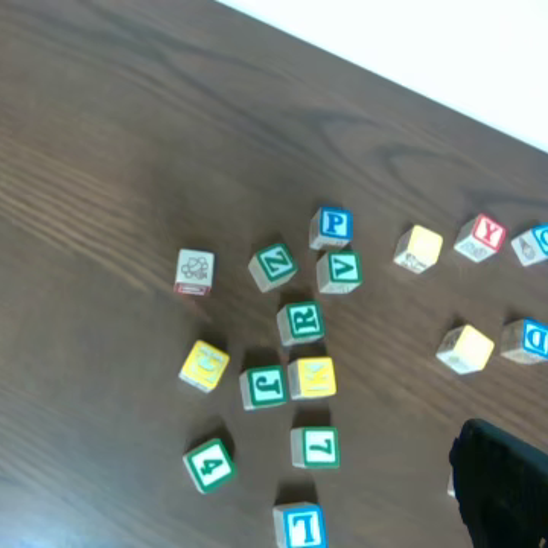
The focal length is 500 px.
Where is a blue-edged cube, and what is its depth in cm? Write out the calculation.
Pixel: (300, 522)
Edges: (274, 525), (324, 525)
Size in pixels = 324 - 274 = 50 px
True size ≈ 3.7 cm
Distance = focal length * true size / size in pixels = 500 * 3.7 / 50 = 37.0 cm
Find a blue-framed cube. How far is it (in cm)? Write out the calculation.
Pixel: (530, 335)
Edges: (528, 318), (528, 363)
Size in pixels = 363 - 318 = 45 px
True size ≈ 4.1 cm
Distance = focal length * true size / size in pixels = 500 * 4.1 / 45 = 45.6 cm
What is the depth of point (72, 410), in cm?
40.0
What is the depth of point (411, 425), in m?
0.434
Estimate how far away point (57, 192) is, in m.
0.463
